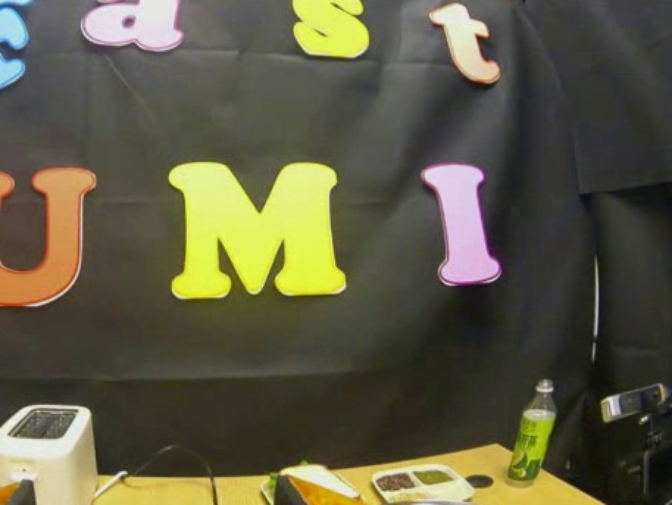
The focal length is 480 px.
the surface at column 297, row 237 distance from lens: 0.940 m
the surface at column 427, row 111-the white toaster at column 44, row 460 closer to camera: The white toaster at column 44, row 460
the surface at column 62, row 427 / the white toaster at column 44, row 460 distance: 0.091 m
depth gap the surface at column 138, row 473 vs the surface at column 62, row 427: 0.227 m
